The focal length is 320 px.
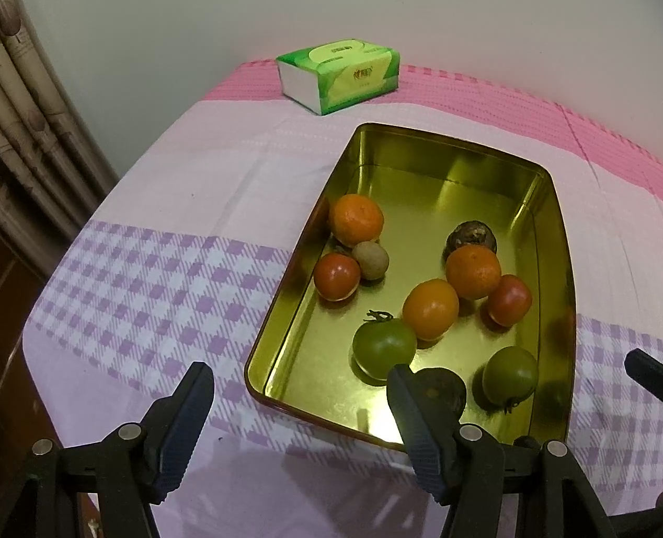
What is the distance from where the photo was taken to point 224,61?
20.19 inches

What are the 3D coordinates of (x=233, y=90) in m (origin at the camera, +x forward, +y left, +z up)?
(0.425, 0.144, 0.279)

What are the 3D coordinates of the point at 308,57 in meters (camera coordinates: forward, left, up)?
(0.329, 0.021, 0.256)

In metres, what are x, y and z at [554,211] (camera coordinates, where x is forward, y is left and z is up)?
(0.203, -0.174, 0.045)

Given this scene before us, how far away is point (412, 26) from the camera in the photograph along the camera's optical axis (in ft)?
1.255

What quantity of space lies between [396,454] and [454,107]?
394mm

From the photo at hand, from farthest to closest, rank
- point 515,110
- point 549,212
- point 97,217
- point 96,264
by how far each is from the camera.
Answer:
point 515,110
point 97,217
point 96,264
point 549,212

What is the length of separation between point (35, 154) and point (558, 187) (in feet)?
3.833

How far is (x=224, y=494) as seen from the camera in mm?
150

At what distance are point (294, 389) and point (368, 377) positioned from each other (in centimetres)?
4.6

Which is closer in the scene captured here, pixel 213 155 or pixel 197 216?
pixel 197 216

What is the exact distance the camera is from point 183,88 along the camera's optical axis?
1.906ft

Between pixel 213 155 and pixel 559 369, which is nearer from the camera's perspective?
pixel 559 369

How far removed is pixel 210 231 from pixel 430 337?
0.193m

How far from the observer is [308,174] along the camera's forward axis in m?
0.293

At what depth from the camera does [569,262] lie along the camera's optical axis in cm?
17.0

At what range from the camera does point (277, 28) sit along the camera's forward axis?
1.436 feet

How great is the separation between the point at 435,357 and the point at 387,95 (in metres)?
0.346

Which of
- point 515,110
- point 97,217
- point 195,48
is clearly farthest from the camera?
point 195,48

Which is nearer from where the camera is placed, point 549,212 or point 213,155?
point 549,212

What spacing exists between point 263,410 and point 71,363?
6.97 inches

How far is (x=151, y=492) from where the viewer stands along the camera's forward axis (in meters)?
0.054

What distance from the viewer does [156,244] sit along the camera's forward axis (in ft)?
0.846
